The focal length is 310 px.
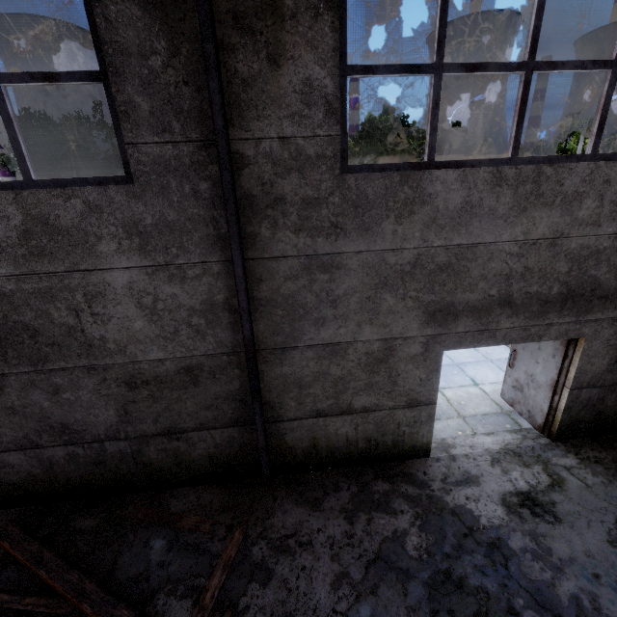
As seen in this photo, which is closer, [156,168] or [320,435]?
[156,168]

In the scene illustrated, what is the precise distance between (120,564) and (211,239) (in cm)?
459

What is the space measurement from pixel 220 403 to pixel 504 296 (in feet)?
15.0

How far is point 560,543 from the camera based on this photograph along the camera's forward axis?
4211 millimetres

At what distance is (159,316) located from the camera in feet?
13.6

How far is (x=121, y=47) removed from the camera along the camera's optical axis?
10.2 ft

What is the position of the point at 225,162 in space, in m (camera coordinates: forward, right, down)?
(3.34, -0.90, -1.58)

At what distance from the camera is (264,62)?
3256 millimetres

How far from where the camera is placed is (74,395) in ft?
14.6

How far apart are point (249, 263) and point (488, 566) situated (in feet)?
16.4

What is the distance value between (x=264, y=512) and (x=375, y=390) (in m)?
2.56

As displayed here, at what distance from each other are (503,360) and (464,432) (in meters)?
3.49

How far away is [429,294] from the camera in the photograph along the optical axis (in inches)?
174

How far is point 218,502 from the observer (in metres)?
5.00

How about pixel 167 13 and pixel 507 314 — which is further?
pixel 507 314

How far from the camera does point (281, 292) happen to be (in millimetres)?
4191

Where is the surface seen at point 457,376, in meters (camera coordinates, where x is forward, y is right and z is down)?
(8.04, 3.88, 1.77)

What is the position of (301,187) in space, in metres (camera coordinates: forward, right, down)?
(3.74, -0.09, -1.47)

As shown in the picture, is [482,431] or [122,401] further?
[482,431]

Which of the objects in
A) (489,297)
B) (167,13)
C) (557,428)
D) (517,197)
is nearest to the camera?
(167,13)

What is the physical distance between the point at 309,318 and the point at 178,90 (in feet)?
9.95

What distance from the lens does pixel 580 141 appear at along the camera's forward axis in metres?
27.6

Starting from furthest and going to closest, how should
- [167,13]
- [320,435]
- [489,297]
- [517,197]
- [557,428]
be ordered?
[557,428] → [320,435] → [489,297] → [517,197] → [167,13]
